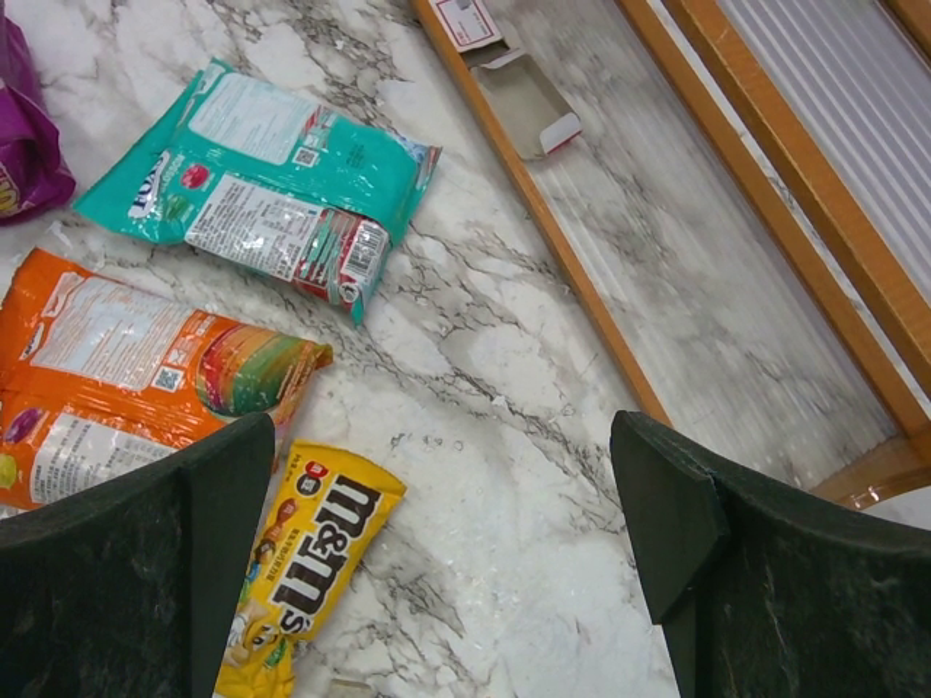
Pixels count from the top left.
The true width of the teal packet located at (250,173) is 16.1 centimeters.
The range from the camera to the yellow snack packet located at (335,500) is 29.2 centimeters.
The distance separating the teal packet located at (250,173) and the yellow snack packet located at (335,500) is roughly 19.1 centimeters.
